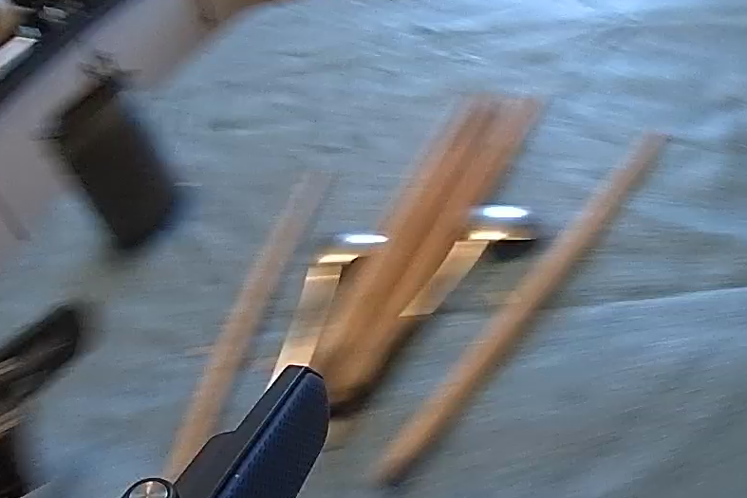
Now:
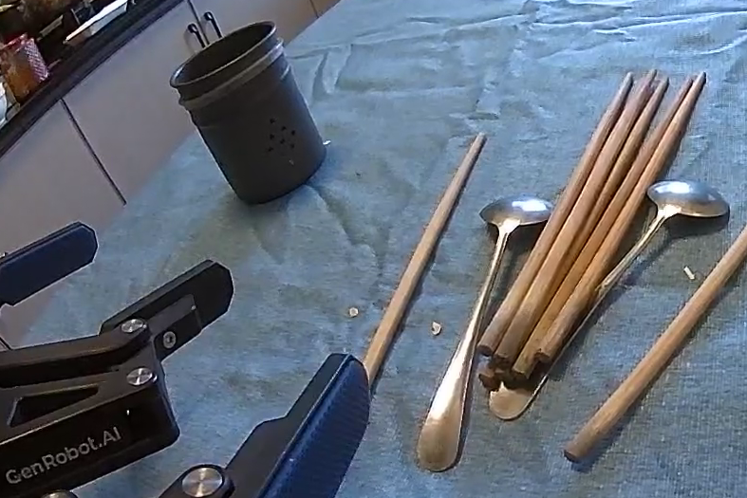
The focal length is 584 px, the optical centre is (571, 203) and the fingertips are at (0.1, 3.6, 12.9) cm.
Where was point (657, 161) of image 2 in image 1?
[479, 186]
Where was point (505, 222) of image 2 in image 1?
[341, 256]
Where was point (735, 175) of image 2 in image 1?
[558, 194]
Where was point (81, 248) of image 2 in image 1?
out of view
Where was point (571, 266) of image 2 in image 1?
[390, 296]
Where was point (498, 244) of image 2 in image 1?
[336, 278]
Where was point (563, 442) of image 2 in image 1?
[378, 470]
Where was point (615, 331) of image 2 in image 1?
[432, 359]
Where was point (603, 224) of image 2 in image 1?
[422, 252]
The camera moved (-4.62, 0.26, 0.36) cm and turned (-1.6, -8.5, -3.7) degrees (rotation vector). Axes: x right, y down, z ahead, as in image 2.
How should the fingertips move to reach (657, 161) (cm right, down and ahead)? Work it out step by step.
In image 1: (479, 186)
Lens distortion: small
Without the rotation = (479, 186) rotated by (1.6, 8.5, 3.7) degrees = (568, 167)
Shift in x = 568 - 657 = -89 px
Pixels from centre = 568 - 571 = -3 px
Depth = (focal length · move right - pixels from centre · move ahead) / shift = (584 · (-4.62) - (-3) · 0.36) / (-89) = (-2698.08 - (-1.08)) / (-89) = -2697 / (-89) = 30.3 cm
Right of the camera = (x - centre x) · depth / focal length = (657 - 571) · 30.3 / 584 = 4.5 cm
Down from the camera = (y - centre y) · depth / focal length = (161 - 203) · 30.3 / 584 = -2.2 cm
Offset = (right, down, depth) - fingertips = (4.5, -2.2, 30.3) - (0.1, 3.6, 12.9) = (4.4, -5.8, 17.4) cm
Between the fingers? no
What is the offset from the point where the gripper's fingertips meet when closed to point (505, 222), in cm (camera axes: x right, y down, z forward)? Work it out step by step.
In image 1: (341, 256)
Lens distortion: too large to triangulate
Depth by eye ≈ 28.5 cm
Right of the camera = (x - centre x) · depth / focal length = (505 - 571) · 28.5 / 584 = -3.2 cm
Down from the camera = (y - centre y) · depth / focal length = (222 - 203) · 28.5 / 584 = 0.9 cm
Offset = (right, down, depth) - fingertips = (-3.2, 0.9, 28.5) - (0.1, 3.6, 12.9) = (-3.3, -2.7, 15.6) cm
Between the fingers? no
